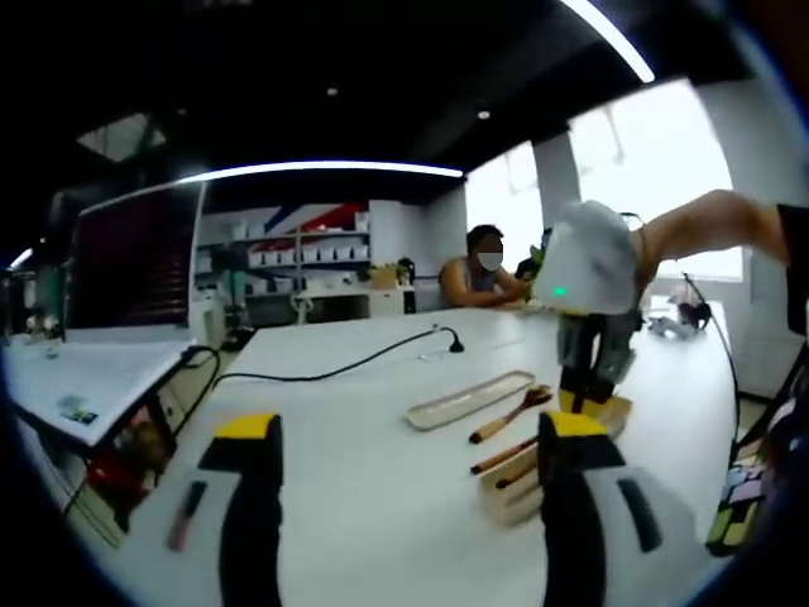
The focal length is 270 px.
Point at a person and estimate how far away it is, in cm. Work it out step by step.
Location: (477, 271)
Edges: (442, 294), (501, 264)
Apparent size = √((501 − 442)² + (294 − 264)²) = 66 px
Physical size ≈ 36.9 cm
Distance = focal length × physical size / apparent size = 270 × 36.9 / 66 = 151.0 cm
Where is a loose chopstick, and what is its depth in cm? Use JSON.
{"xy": [504, 454], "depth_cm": 22.8}
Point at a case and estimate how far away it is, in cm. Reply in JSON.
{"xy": [507, 496], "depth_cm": 17.0}
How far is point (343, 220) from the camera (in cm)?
501.9
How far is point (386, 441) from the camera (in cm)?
27.5
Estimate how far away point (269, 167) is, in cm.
293.0
